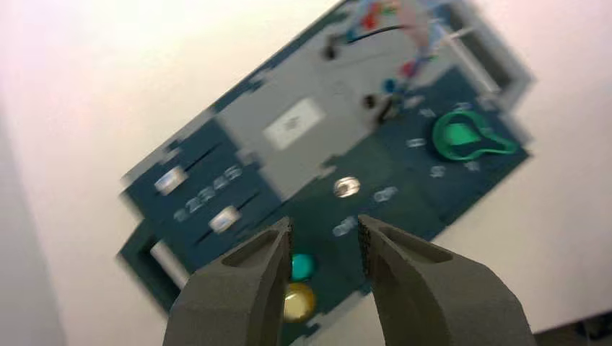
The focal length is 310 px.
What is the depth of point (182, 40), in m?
0.370
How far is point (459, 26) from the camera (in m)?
0.284
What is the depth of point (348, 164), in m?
0.279
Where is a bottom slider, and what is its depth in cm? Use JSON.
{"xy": [224, 218], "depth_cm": 27.0}
